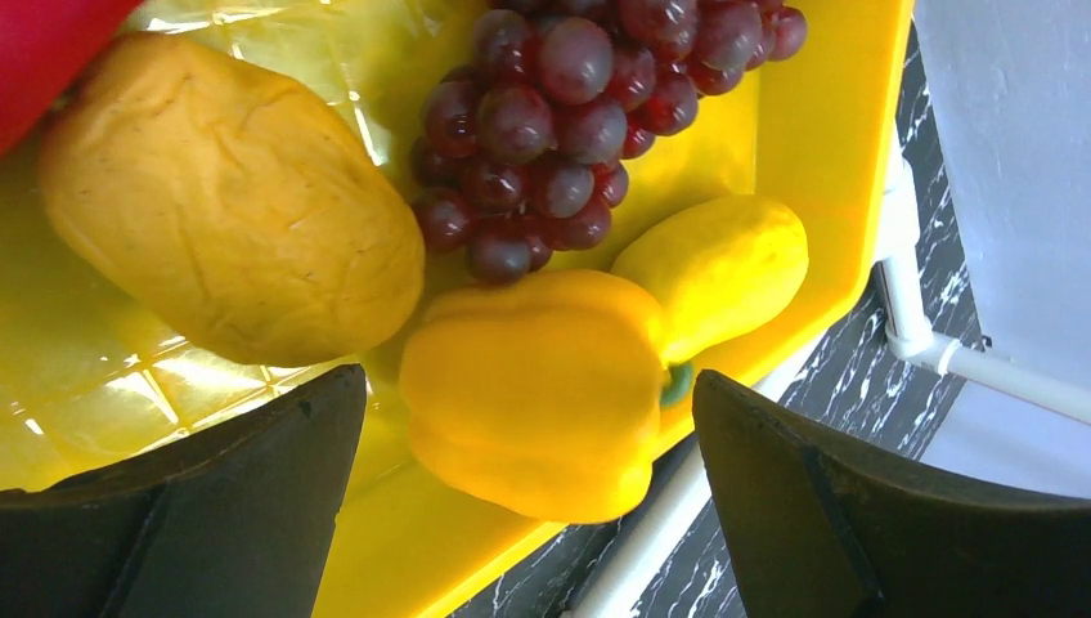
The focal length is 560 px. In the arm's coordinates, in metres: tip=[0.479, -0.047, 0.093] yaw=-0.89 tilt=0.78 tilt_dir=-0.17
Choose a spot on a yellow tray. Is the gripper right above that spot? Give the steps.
Yellow tray: pixel (111, 386)
Going straight down, the gripper lands at: (510, 369)
Error right in the image ≈ -0.091 m
Error up in the image ≈ -0.005 m
Image right, in the arm's axes = (cos(yaw), sin(yaw)) = (cos(-0.89), sin(-0.89)) = (0.629, -0.777)
Image up, in the arm's axes = (-sin(yaw), cos(yaw)) = (0.777, 0.629)
Move = error right * image right + error up * image up = -0.091 * (0.629, -0.777) + (-0.005) * (0.777, 0.629) = (-0.061, 0.068) m
Target = tip + move = (0.479, -0.047) + (-0.061, 0.068) = (0.418, 0.021) m
Length of the move = sqrt((-0.061)^2 + 0.068^2) = 0.091 m
Lined up (within 0.02 m)? 0.091 >= 0.02, so no
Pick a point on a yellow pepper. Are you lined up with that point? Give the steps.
Yellow pepper: pixel (531, 380)
Going straight down, the gripper lands at: (510, 369)
Error right in the image ≈ 0.004 m
Error up in the image ≈ -0.003 m
Image right, in the arm's axes = (cos(yaw), sin(yaw)) = (cos(-0.89), sin(-0.89)) = (0.629, -0.777)
Image up, in the arm's axes = (-sin(yaw), cos(yaw)) = (0.777, 0.629)
Move = error right * image right + error up * image up = 0.004 * (0.629, -0.777) + (-0.003) * (0.777, 0.629) = (0.000, -0.005) m
Target = tip + move = (0.479, -0.047) + (0.000, -0.005) = (0.479, -0.052) m
Length of the move = sqrt(0.000^2 + (-0.005)^2) = 0.005 m
Lined up (within 0.02 m)? 0.005 < 0.02, so yes
